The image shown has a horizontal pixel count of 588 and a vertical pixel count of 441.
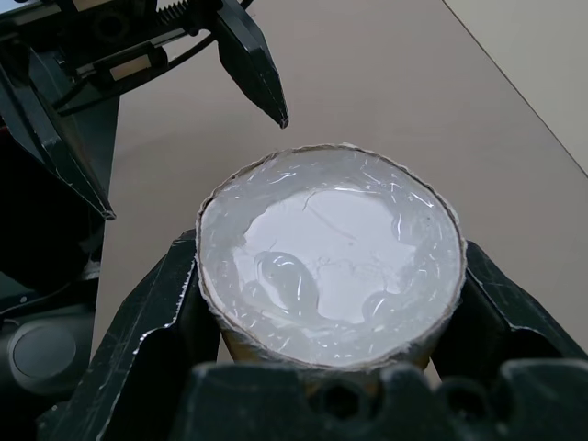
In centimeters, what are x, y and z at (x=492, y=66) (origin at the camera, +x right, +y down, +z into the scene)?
(20.1, -15.1, 36.1)

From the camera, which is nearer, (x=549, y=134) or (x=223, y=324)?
(x=223, y=324)

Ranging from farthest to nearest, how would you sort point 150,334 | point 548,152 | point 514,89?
point 514,89 → point 548,152 → point 150,334

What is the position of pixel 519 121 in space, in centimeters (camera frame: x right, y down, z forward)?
(19.9, -8.5, 31.6)

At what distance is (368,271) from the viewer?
0.07 metres

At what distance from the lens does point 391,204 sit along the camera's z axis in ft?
0.26

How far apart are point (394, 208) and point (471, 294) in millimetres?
23

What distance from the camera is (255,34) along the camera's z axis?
151 mm

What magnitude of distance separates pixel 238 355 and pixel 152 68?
15.5 cm

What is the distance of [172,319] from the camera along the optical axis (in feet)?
0.20

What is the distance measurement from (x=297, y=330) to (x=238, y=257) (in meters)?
0.02

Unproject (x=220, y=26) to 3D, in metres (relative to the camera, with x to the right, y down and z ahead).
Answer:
(-0.030, -0.082, 0.155)

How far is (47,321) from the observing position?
385mm

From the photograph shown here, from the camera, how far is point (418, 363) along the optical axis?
0.221 feet

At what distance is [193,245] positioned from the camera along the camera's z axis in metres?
0.08

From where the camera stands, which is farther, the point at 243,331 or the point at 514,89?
the point at 514,89

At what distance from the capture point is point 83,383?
0.06 metres

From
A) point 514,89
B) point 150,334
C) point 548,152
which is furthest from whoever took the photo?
point 514,89

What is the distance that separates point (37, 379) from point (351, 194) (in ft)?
1.34

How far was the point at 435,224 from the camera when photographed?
74 millimetres

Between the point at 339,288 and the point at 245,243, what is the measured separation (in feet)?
0.07

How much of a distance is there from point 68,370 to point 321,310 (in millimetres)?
398

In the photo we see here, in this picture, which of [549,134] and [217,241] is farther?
[549,134]
